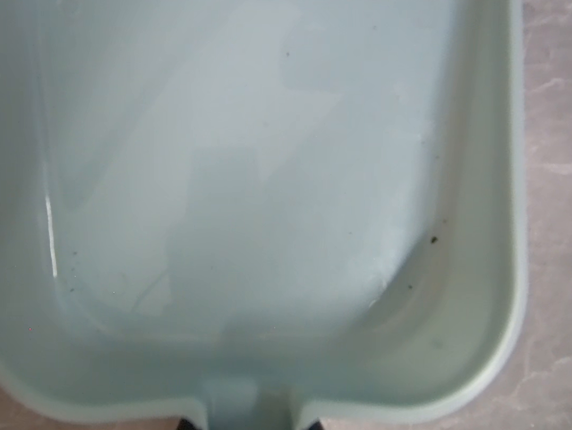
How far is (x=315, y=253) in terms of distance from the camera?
0.098m

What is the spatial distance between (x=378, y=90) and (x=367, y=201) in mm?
28

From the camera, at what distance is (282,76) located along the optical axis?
0.096 metres

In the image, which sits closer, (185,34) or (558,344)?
(185,34)

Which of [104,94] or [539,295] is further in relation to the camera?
[539,295]

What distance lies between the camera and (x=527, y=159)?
0.114 metres

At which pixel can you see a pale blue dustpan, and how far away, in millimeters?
(249, 168), 95 millimeters

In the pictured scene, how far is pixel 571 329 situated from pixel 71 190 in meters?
0.156

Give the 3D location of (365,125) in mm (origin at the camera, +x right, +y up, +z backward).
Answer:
(21, 23, -99)

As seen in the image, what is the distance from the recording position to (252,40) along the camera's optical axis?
9.4 cm

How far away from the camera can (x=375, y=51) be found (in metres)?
0.098

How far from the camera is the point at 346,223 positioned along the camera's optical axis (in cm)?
9.9

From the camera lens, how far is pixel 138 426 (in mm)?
111

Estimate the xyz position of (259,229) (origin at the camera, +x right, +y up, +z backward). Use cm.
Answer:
(-0.8, -0.3, -9.6)

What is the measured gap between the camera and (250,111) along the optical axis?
9.5 centimetres

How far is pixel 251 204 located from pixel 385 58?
0.052m

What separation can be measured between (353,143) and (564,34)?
0.069 m

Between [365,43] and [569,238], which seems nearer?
[365,43]
